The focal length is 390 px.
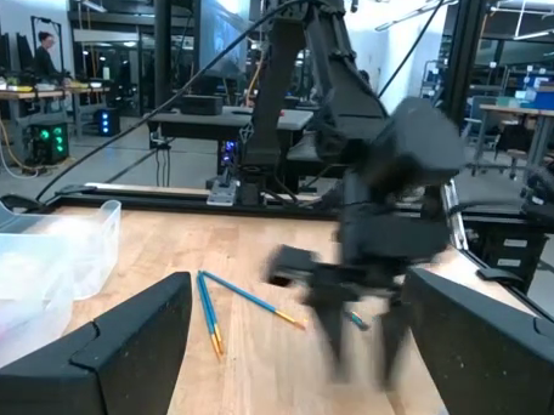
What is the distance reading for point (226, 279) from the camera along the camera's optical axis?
515mm

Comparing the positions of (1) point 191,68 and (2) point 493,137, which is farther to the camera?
(2) point 493,137

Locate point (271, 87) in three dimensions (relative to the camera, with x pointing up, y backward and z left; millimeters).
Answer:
(194, -644, 10)

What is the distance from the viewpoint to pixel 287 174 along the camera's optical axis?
1.110m

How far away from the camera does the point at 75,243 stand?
0.399 m

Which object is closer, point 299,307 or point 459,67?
point 299,307

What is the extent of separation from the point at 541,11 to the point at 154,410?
6.271 metres

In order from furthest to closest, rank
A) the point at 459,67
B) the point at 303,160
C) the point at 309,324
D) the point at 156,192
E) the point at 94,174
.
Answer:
the point at 94,174, the point at 303,160, the point at 156,192, the point at 459,67, the point at 309,324

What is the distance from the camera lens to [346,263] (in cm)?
34.7

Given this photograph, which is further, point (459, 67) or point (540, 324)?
point (459, 67)

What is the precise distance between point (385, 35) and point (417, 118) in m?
5.876

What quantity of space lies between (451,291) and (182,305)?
6.2cm

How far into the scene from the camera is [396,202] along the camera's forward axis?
0.363 m

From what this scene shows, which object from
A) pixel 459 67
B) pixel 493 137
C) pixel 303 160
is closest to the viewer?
pixel 459 67

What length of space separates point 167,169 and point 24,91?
3.915 m

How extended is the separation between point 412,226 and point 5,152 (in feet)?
16.890

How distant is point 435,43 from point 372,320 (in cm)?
609.1

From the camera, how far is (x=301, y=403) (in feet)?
1.058

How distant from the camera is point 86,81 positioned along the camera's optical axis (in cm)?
521.6

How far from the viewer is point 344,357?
328 mm

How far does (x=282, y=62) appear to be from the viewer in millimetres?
609

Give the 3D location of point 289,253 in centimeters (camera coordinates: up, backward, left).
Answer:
(-3.8, -33.2, -1.0)

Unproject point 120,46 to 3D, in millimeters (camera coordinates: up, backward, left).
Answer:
(2211, -5317, 2146)
